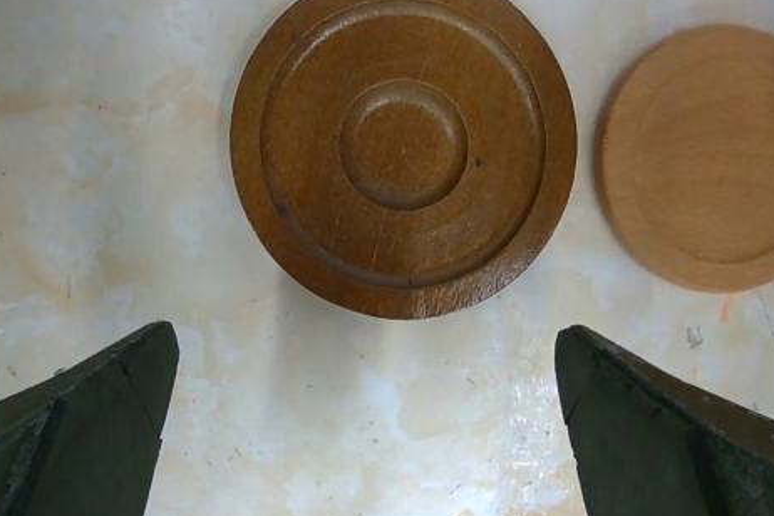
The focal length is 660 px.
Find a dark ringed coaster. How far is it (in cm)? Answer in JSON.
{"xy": [404, 141], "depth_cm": 20.9}
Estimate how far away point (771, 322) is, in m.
0.23
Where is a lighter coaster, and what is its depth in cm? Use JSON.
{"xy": [722, 158], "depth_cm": 21.8}
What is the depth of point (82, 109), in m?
0.20
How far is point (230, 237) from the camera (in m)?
0.21
